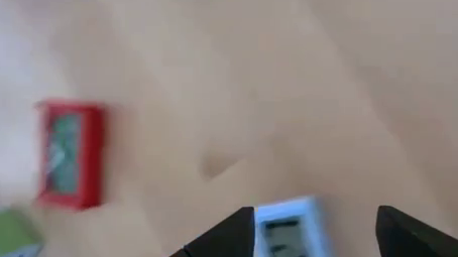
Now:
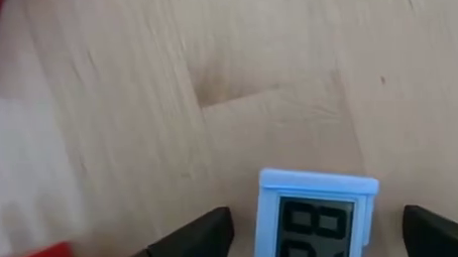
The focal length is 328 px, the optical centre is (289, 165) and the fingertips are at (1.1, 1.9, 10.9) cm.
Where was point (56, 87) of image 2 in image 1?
[139, 191]
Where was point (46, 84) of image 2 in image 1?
[134, 192]
